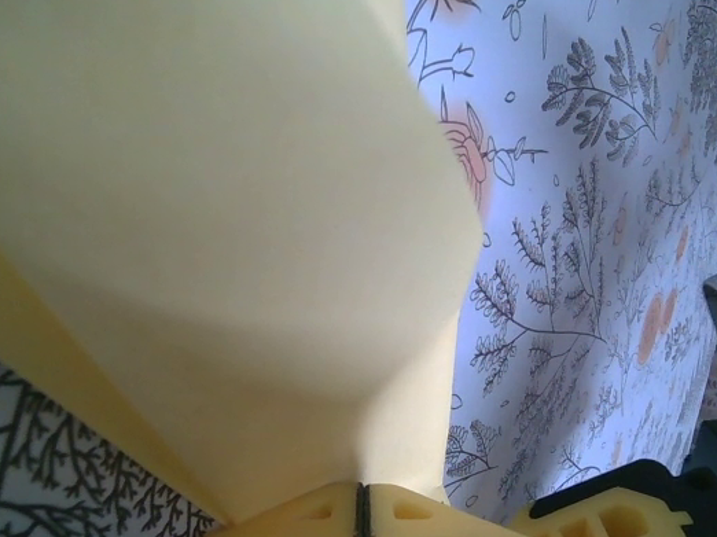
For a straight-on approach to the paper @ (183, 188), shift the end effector 20 mm to the left and 59 mm up.
